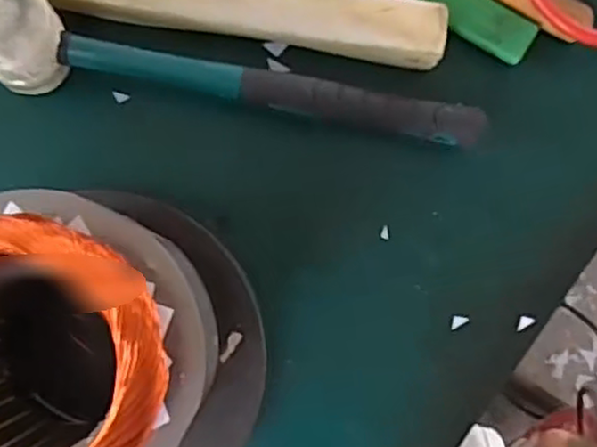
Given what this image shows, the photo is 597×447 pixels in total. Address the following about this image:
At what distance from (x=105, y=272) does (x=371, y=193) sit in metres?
0.192

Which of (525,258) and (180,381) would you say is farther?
(525,258)

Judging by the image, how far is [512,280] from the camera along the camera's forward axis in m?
0.430

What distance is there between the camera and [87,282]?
283 millimetres

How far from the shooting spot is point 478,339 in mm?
426

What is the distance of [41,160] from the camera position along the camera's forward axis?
428 mm

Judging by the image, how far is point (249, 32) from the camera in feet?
1.345

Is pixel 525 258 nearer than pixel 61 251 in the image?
No

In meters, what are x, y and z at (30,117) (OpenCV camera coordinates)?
(-0.163, -0.065, 0.426)

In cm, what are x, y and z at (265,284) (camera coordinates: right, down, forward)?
(-2.0, 3.7, 42.8)

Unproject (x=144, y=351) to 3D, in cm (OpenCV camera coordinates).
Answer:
(-6.1, 5.1, 28.0)

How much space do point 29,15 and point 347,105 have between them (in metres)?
0.176

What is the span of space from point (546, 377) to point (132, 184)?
0.899m

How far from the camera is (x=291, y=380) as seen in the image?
428 millimetres

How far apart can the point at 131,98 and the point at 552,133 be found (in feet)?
0.831

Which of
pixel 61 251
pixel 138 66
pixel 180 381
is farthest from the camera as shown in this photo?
pixel 138 66

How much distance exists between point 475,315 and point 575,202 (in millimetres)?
90

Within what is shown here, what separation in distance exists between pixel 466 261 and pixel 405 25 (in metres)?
0.143

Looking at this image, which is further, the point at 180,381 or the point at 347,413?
the point at 347,413

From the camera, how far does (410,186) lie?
0.427 m

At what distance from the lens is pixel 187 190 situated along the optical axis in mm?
427

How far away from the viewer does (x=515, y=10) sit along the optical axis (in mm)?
418

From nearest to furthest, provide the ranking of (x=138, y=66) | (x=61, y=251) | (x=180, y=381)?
1. (x=61, y=251)
2. (x=180, y=381)
3. (x=138, y=66)
